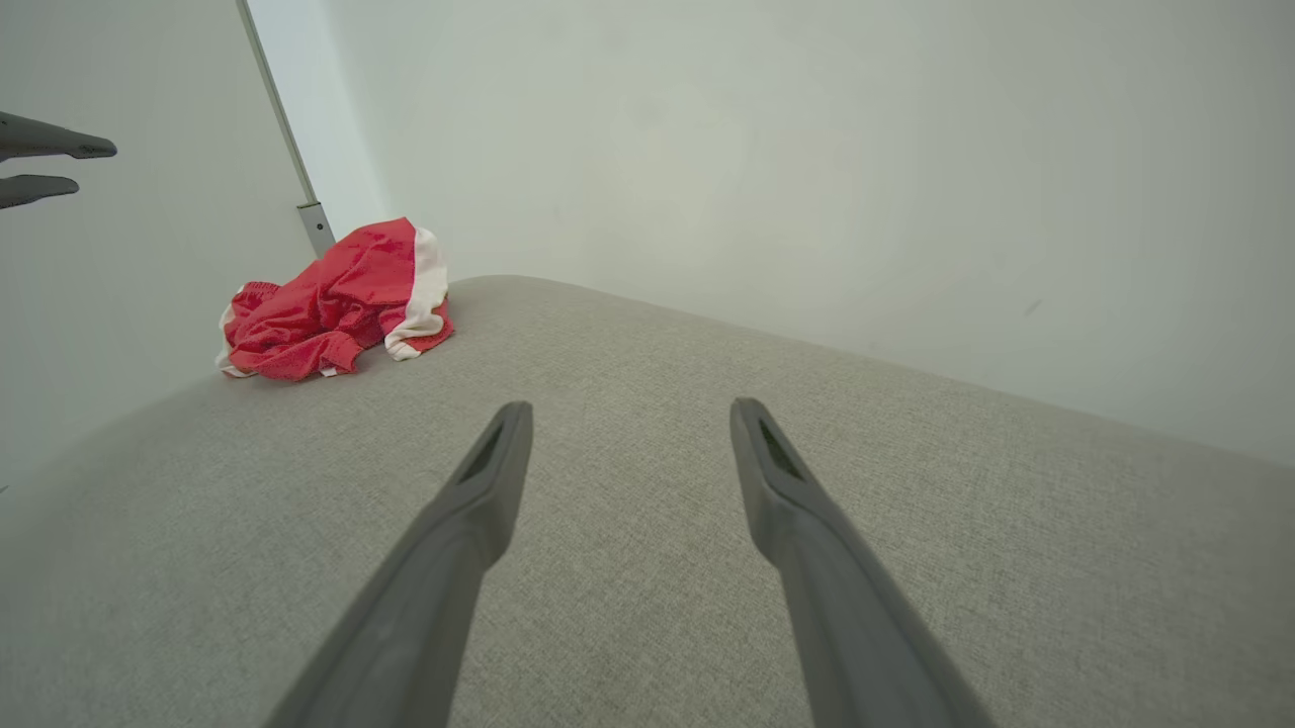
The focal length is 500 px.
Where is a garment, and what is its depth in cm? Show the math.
Location: (361, 299)
Edge pixels: (222, 331), (446, 278)
Size in pixels = sqrt((446 - 222)^2 + (331 - 278)^2) = 230 px
True size ≈ 17.5 cm
Depth = focal length * true size / size in pixels = 500 * 17.5 / 230 = 38.0 cm
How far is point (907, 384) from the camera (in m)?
0.296
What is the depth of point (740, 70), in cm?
47.3
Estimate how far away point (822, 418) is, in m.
0.267
